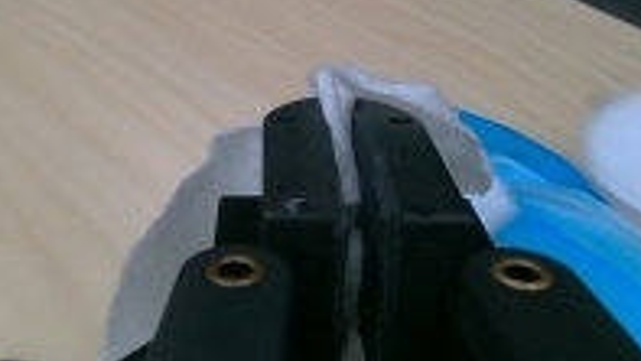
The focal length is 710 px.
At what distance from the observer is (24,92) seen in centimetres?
33.8

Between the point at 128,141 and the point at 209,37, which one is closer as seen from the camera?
the point at 128,141

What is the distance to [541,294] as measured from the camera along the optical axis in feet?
0.23

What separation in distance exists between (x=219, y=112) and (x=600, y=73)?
0.21 metres

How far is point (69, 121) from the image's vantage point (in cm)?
33.0

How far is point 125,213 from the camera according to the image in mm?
301

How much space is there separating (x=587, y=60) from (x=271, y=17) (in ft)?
0.58

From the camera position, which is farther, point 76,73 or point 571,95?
point 571,95

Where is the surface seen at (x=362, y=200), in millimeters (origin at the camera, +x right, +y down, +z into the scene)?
(5, 2, 88)

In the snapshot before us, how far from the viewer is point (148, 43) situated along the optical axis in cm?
37.0

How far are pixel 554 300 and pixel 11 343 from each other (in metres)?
0.24

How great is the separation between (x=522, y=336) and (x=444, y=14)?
1.201ft

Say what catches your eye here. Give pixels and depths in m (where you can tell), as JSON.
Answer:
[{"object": "pack", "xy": [590, 255]}, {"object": "white wipe", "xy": [327, 95], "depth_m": 0.100}]

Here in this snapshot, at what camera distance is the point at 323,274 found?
0.254 ft

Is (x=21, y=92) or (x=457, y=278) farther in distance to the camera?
(x=21, y=92)

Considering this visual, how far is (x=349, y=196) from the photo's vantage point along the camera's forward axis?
0.296 feet

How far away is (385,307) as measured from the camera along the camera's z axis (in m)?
0.08

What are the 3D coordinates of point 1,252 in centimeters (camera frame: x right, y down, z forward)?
(-13.0, 2.9, 28.2)
